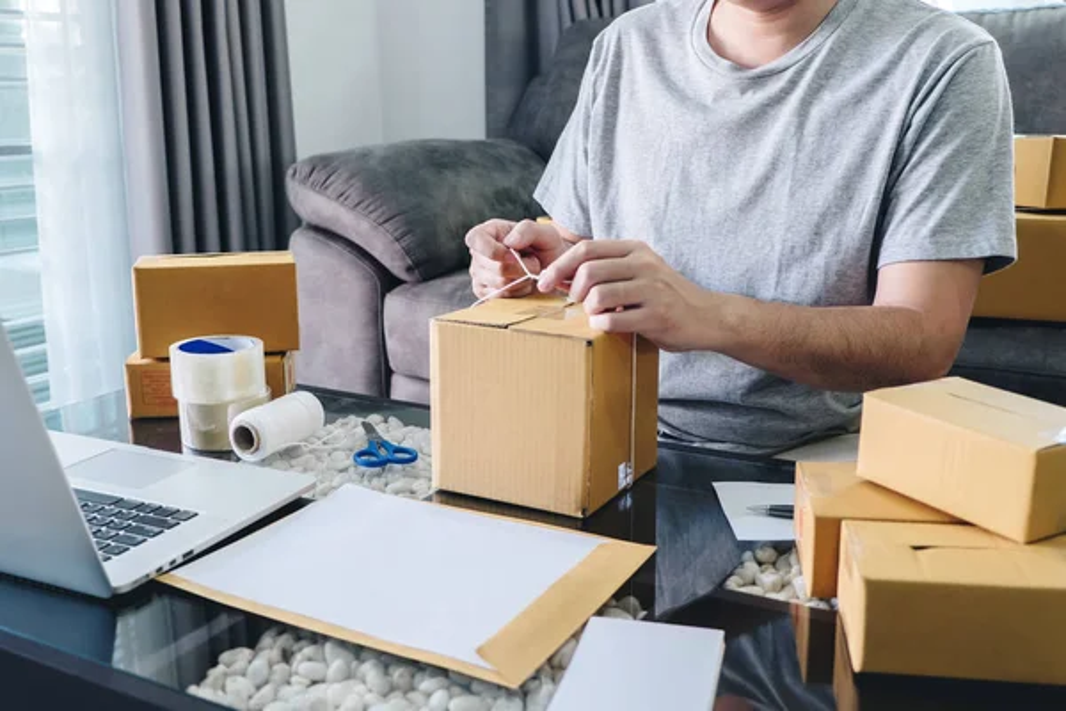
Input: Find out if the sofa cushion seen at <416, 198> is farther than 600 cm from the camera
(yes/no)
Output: No.
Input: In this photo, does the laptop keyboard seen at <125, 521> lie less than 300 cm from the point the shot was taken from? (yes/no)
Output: Yes.
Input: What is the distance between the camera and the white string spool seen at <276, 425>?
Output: 144 cm.
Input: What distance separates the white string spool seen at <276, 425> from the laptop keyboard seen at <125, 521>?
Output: 20 cm.
